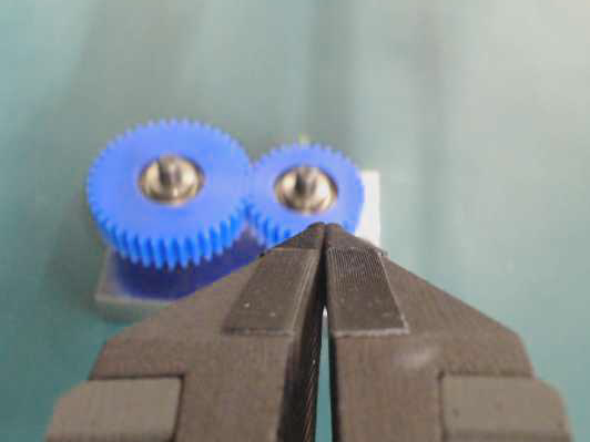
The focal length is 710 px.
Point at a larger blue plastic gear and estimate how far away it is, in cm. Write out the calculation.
Position in the image: (153, 234)
Edges: (87, 185), (243, 200)
Apparent span = √((243 - 87)² + (200 - 185)²) = 157 px
Real span ≈ 7.7 cm
Distance from the camera = focal length × real span / apparent span = 710 × 7.7 / 157 = 34.8 cm
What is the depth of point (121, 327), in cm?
37.5
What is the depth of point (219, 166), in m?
0.36
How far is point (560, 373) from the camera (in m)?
0.38
